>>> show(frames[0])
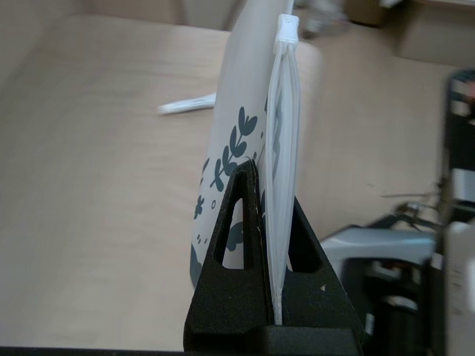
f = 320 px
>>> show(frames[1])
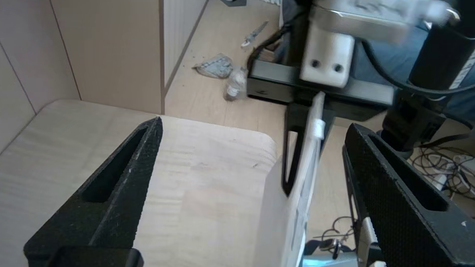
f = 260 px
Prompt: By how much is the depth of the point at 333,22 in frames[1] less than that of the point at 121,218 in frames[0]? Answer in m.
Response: 0.112 metres

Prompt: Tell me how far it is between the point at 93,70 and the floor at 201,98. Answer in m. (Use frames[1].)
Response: approximately 1.214 metres

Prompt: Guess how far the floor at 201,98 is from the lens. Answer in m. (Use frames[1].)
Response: approximately 1.557 metres

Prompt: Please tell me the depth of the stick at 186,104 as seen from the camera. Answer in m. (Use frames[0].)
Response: approximately 0.335 metres

